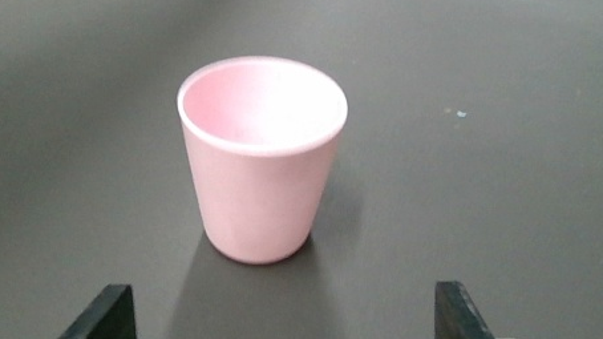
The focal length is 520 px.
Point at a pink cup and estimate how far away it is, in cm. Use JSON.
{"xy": [260, 117], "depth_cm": 26.9}
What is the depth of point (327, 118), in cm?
24.7
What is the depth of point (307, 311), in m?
0.240
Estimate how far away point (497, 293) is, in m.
0.259
